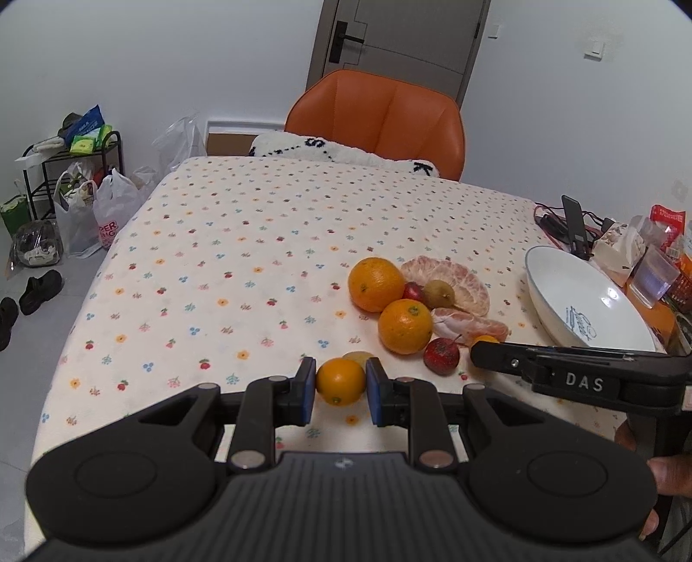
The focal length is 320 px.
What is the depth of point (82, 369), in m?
0.153
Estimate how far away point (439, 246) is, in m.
0.355
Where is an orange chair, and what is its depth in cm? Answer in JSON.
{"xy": [381, 116], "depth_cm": 79.1}
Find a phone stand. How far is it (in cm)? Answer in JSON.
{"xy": [575, 225], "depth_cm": 46.1}
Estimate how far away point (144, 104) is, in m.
1.243
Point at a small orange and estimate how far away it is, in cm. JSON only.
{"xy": [341, 381], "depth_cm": 13.9}
